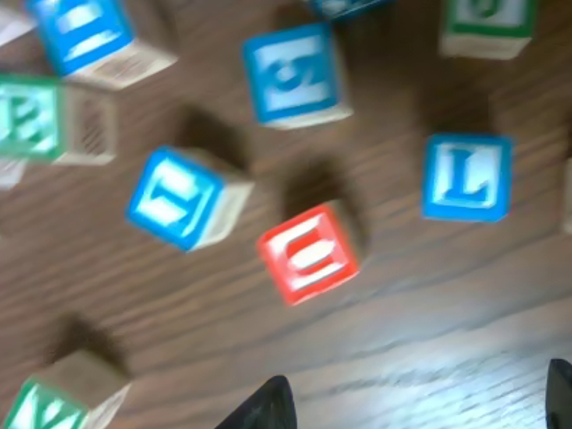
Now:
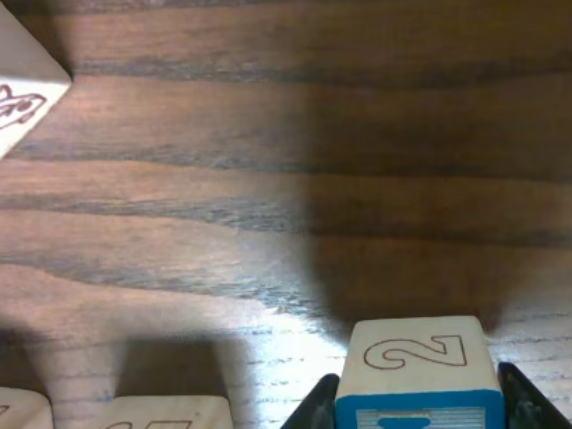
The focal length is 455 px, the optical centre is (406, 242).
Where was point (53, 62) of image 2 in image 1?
[123, 377]
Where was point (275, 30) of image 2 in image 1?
[203, 338]
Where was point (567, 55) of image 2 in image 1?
[322, 311]
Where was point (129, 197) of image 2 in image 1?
[165, 421]
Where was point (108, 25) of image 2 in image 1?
[139, 356]
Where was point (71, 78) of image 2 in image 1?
[131, 380]
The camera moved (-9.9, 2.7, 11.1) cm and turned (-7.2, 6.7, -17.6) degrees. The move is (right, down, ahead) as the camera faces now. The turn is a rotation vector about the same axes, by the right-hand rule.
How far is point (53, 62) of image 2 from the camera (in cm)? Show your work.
Match in image 1: (123, 377)
Lens distortion: small
Corrected for the turn = (123, 377) rotated by (7.2, -6.7, 17.6) degrees = (28, 221)
Shift in y = 221 - 62 = 159 px
Pixels from centre = 221 - 242 = -21 px
Depth = (focal length * move down - pixels from centre * move ahead) / shift = (455 * 2.7 - (-21) * 11.1) / 159 = (1228.5 - (-233.1)) / 159 = 1461.6 / 159 = 9.2 cm
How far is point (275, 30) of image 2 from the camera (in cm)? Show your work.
Match in image 1: (203, 338)
Lens distortion: small
Corrected for the turn = (203, 338) rotated by (7.2, -6.7, 17.6) degrees = (126, 207)
Shift in y = 207 - 30 = 177 px
Pixels from centre = 207 - 242 = -35 px
Depth = (focal length * move down - pixels from centre * move ahead) / shift = (455 * 2.7 - (-35) * 11.1) / 177 = (1228.5 - (-388.5)) / 177 = 1617 / 177 = 9.1 cm
